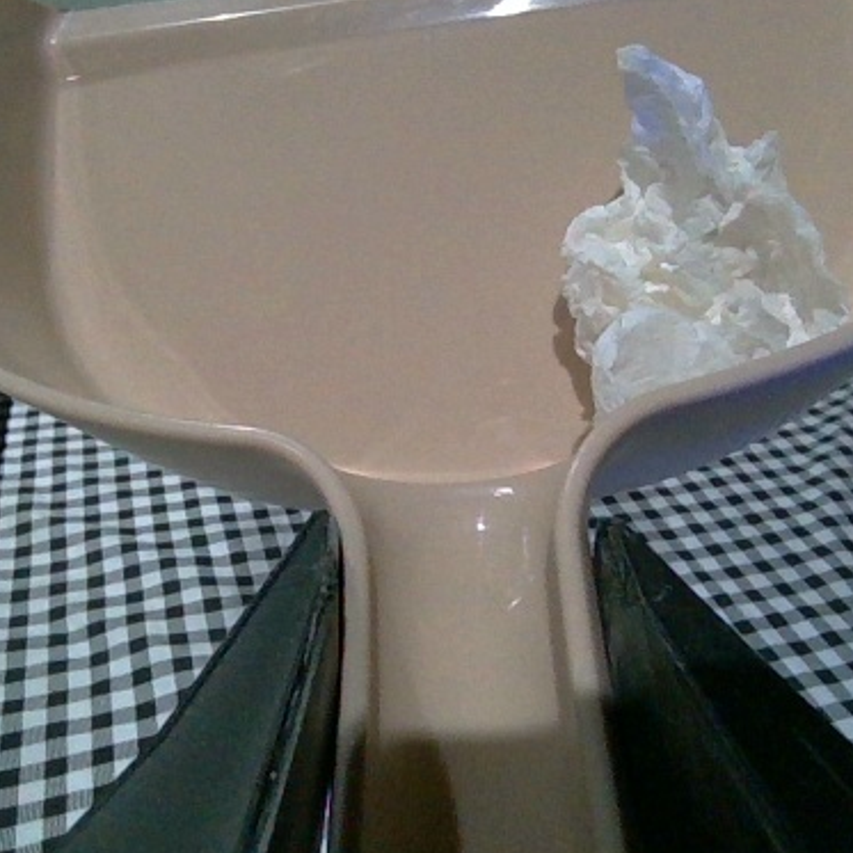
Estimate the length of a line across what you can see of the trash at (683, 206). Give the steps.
Actual size: about 4.0 cm
Edge pixels: (561, 252), (784, 169)
Apparent size = sqrt((784 - 561)^2 + (252 - 169)^2) = 238 px
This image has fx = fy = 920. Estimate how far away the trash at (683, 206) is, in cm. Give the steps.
Distance = focal length * actual size / apparent size = 920 * 4.0 / 238 = 15.5 cm
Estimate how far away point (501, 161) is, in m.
0.192
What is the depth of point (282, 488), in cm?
10.7
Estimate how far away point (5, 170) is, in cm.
19.8
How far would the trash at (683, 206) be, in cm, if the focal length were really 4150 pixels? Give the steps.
Distance = focal length * actual size / apparent size = 4150 * 4.0 / 238 = 69.7 cm
